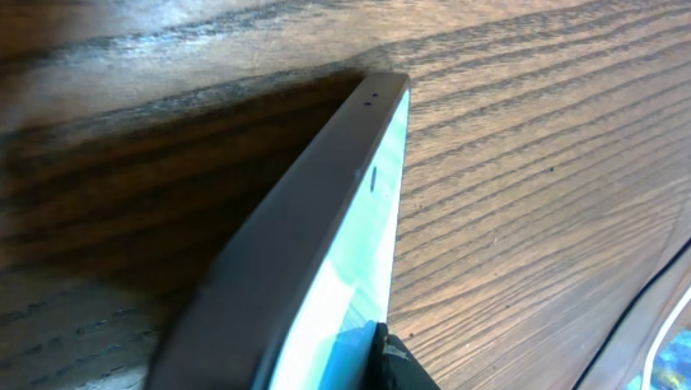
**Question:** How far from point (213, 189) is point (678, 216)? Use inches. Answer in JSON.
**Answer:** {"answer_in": 14.4}

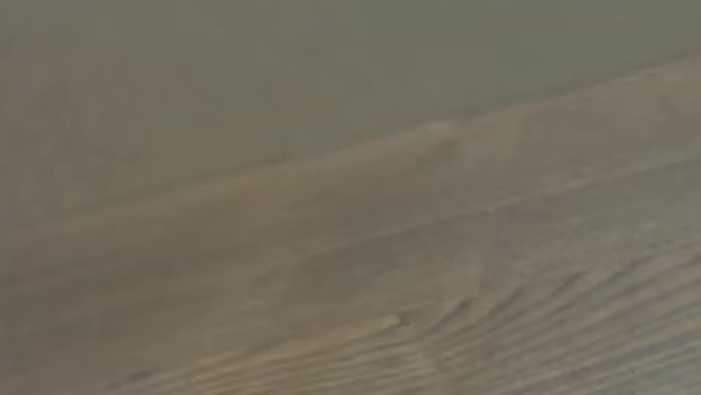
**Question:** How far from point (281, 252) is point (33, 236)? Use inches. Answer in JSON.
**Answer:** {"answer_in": 12.1}

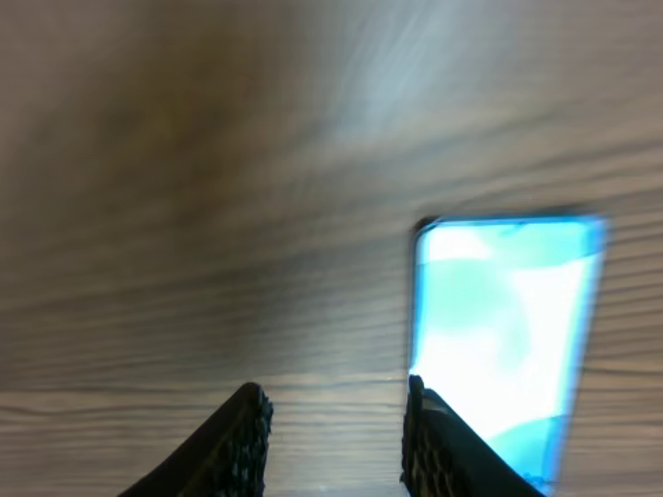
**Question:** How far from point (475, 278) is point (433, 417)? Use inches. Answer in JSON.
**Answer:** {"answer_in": 4.9}

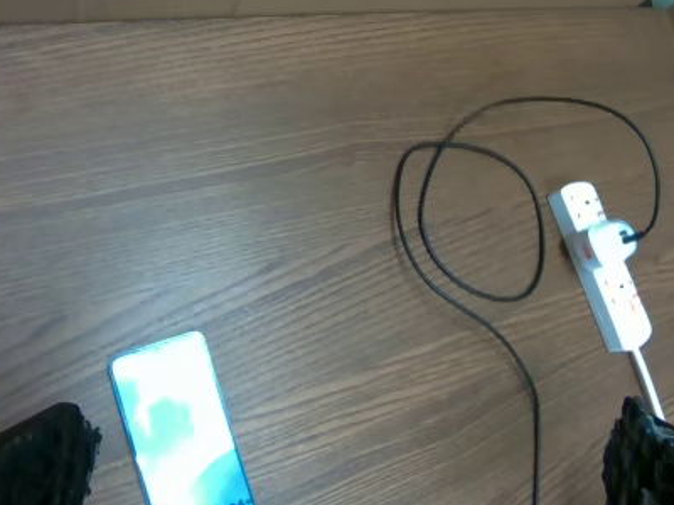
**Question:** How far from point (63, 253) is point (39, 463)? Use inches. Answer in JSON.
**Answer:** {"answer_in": 16.1}

